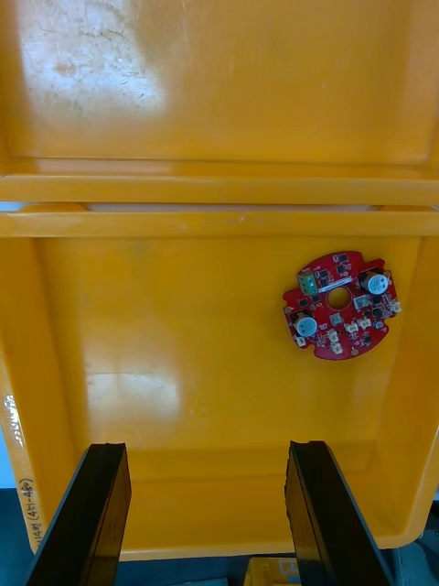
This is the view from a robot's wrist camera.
A grasp on the circuit board @ column 341, row 304 requires a jaw opening of about 3.6 inches.
The circuit board @ column 341, row 304 sits 11.8 inches from the camera.
